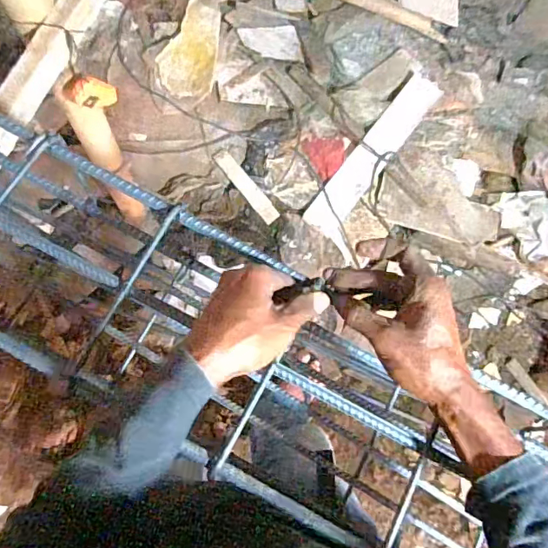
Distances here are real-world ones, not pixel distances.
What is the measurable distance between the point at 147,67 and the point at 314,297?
1216mm

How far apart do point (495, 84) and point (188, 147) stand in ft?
3.39

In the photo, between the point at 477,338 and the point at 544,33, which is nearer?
the point at 477,338

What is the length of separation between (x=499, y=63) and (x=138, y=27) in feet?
3.98

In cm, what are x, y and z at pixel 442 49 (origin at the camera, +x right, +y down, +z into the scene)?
(54.9, -74.5, 167.5)

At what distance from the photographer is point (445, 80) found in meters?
1.60

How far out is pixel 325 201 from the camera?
1.42 metres

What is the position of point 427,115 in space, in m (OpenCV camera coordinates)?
(0.464, -0.485, 1.549)

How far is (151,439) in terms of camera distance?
346 millimetres

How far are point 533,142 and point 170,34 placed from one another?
3.822ft

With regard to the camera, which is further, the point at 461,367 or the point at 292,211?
the point at 292,211

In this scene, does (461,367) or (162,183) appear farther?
(162,183)

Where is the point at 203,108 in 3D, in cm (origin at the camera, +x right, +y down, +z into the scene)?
(-21.1, -48.0, 141.8)

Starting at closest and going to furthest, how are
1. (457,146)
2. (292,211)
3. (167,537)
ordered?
(167,537) < (292,211) < (457,146)

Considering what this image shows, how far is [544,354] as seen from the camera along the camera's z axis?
1418 mm

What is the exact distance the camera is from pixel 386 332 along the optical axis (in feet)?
1.39

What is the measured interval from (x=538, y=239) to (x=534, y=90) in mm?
575

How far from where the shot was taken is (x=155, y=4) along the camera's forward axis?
1441 mm

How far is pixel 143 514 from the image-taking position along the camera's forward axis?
0.39 m

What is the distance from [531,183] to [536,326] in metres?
0.43

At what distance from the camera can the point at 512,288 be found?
4.820 ft

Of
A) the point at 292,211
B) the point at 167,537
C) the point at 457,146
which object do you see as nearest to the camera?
the point at 167,537

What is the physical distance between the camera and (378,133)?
1477 millimetres
